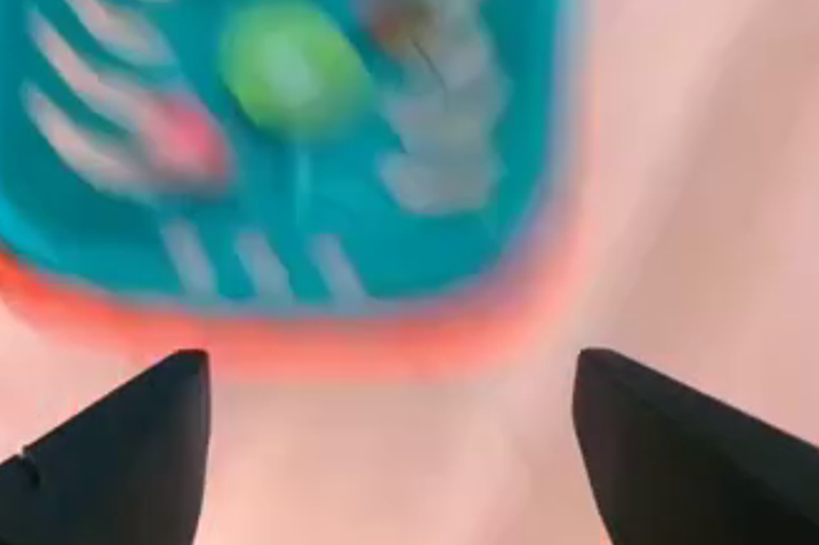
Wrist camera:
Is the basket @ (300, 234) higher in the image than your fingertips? Yes
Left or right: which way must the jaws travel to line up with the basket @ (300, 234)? Left
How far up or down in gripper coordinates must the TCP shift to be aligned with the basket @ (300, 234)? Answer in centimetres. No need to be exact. Down 4 cm
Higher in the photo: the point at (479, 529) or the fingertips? The fingertips
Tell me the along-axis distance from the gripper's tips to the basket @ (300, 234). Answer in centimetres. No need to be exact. 18 cm
